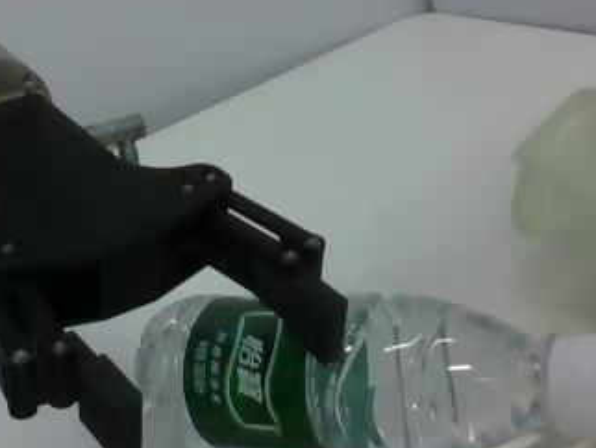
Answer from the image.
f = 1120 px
what is distance of the surface at <263, 413> to the camera
Reply in plain English. -> It's 400 mm away.
How much distance separates the camera from the surface at <430, 291>? Reply in plain English. -> Its depth is about 517 mm.
Out of the surface at <260, 393> and the surface at <17, 45>, which is closer in? Reply in plain English. -> the surface at <260, 393>
More than 400 mm between the camera and the surface at <495, 117>? True or false? -> True
The surface at <276, 82> — depth? Reply in plain English. -> I'd say 880 mm.
what depth is the surface at <221, 186> at
Reply in plain English. -> 332 mm.
